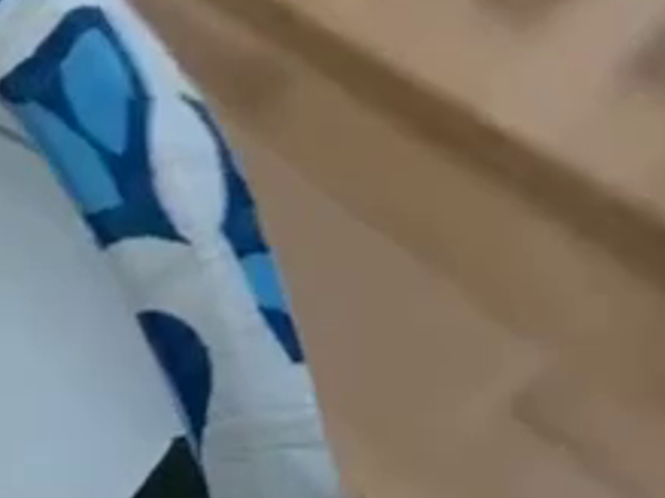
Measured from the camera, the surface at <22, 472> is 13.1 cm away.
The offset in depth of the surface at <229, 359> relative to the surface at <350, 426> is -25.1 cm.
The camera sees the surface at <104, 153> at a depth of 8.5 cm.
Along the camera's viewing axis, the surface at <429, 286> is 35.3 cm out.
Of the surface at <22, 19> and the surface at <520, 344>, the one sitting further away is the surface at <520, 344>.
